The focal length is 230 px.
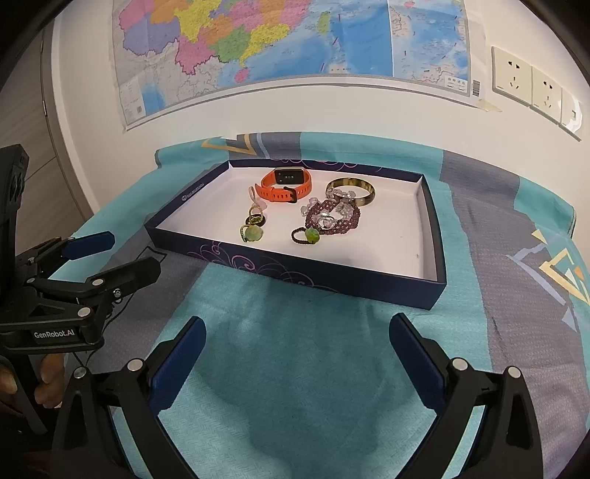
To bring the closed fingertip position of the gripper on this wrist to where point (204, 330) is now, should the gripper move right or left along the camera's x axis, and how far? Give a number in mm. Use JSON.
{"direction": "left", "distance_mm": 49}

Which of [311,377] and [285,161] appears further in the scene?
[285,161]

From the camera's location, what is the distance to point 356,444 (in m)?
0.09

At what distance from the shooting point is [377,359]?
0.419 feet

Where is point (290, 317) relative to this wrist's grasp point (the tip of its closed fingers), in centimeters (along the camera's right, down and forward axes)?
(-0.5, 0.8, 3.0)

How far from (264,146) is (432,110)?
31.8 cm

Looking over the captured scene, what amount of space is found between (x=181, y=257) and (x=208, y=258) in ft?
0.14

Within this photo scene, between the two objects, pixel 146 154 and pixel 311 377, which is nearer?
pixel 311 377

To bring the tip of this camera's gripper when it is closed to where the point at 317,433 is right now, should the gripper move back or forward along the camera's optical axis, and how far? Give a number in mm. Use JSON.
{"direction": "back", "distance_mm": 31}

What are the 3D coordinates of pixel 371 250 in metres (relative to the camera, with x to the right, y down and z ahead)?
(0.069, -0.004, 0.199)

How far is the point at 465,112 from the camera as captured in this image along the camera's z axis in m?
0.23

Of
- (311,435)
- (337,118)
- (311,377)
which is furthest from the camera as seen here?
(337,118)

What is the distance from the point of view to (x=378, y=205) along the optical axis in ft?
0.82

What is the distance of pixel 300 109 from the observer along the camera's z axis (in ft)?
1.15

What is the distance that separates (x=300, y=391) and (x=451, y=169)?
0.39 meters

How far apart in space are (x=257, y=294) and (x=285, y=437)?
11.0 cm

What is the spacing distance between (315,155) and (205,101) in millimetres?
288

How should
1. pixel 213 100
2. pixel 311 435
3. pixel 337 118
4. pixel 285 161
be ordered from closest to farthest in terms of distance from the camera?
pixel 311 435, pixel 285 161, pixel 337 118, pixel 213 100

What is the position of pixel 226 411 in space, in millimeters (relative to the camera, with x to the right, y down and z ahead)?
(-43, 97, 110)

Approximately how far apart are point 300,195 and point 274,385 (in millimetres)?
212

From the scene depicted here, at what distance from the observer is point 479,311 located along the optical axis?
13.5 centimetres

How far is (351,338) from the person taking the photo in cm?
14.2

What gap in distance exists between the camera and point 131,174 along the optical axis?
0.65 metres

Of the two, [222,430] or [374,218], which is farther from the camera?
[374,218]

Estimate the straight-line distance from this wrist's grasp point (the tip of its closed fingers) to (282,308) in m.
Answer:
0.04

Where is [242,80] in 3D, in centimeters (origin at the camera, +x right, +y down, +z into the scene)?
(-10.4, -34.1, 33.6)

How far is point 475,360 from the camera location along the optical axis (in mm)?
108
